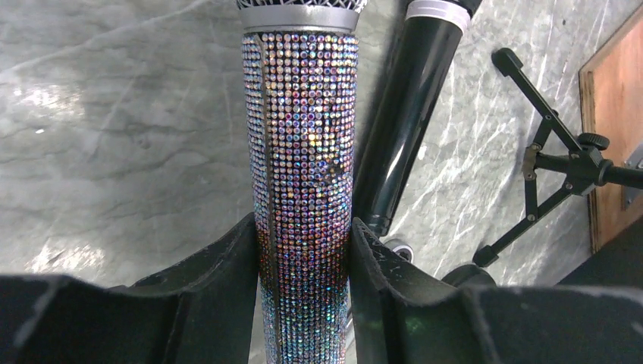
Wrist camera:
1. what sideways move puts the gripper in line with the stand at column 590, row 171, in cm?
Around 22.4 cm to the right.
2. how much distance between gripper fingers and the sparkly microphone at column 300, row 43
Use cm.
I'd put it at 8.2 cm.
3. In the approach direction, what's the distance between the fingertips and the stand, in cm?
The stand: 9.5 cm.
